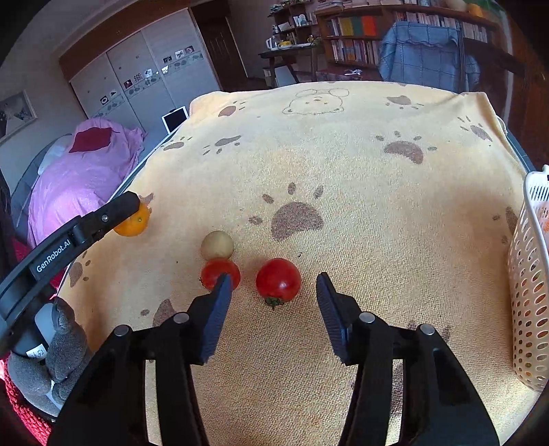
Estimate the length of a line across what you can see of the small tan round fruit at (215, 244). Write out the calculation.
Actual size ≈ 2.6 cm
Endpoints: (201, 246), (233, 243)
Size in pixels = √((233 − 201)² + (246 − 243)²) = 32 px
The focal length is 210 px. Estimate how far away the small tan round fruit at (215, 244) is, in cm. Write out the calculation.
Distance from the camera = focal length × actual size / size in pixels = 210 × 2.6 / 32 = 17.1 cm
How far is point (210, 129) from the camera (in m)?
0.357
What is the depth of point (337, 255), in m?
0.148
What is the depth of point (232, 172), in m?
0.234
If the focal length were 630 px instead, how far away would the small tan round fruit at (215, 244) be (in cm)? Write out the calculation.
Distance from the camera = focal length × actual size / size in pixels = 630 × 2.6 / 32 = 51.2 cm
